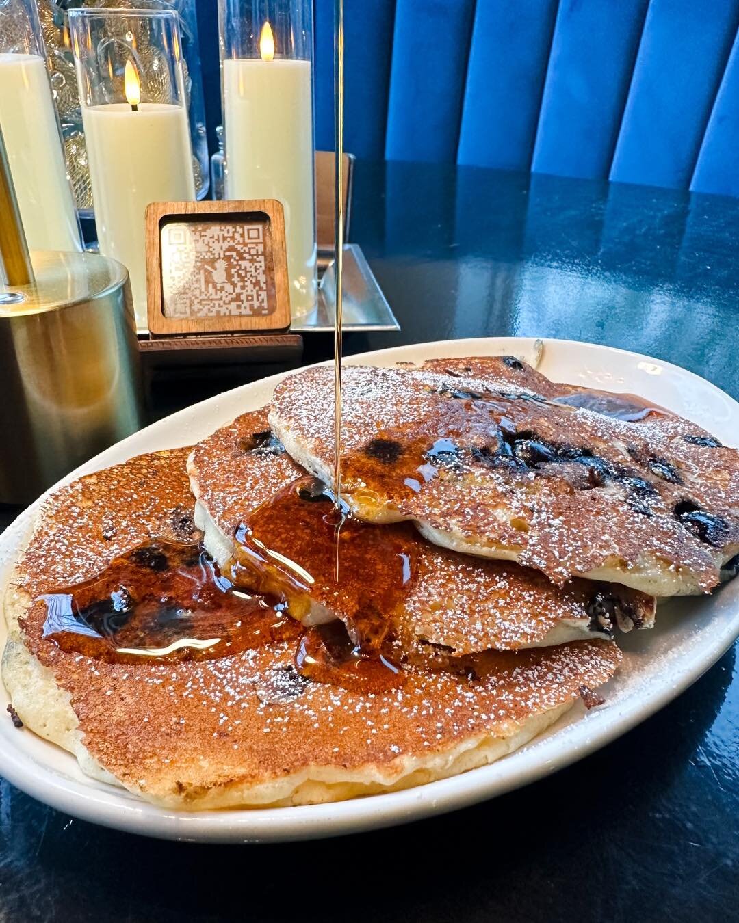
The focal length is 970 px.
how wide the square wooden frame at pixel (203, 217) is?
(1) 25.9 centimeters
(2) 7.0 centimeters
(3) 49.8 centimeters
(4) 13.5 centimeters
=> (2) 7.0 centimeters
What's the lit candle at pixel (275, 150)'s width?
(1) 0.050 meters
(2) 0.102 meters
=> (1) 0.050 meters
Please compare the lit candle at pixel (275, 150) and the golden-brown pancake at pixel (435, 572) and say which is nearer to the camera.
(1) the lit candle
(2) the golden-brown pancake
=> (2) the golden-brown pancake
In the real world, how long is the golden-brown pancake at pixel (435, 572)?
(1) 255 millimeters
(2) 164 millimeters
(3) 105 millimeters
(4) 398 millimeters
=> (2) 164 millimeters
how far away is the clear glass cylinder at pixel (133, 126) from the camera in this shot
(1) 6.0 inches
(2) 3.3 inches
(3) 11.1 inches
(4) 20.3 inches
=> (4) 20.3 inches
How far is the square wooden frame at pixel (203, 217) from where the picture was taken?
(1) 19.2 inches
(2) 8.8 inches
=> (1) 19.2 inches
